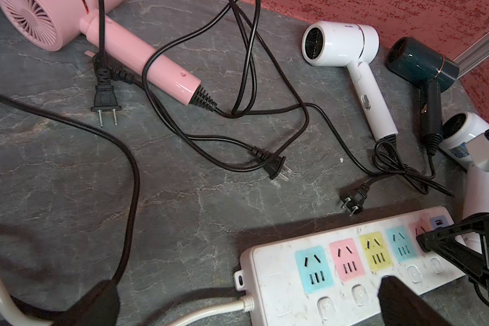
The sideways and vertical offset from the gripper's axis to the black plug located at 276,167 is 32 millimetres to the right and 77 millimetres down.
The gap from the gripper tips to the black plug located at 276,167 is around 216 millimetres.
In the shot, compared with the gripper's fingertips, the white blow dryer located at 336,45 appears higher.
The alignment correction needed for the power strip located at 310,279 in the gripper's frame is 57 millimetres to the right and 128 millimetres down.
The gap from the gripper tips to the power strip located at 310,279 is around 172 millimetres.
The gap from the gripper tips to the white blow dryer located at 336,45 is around 397 millimetres.
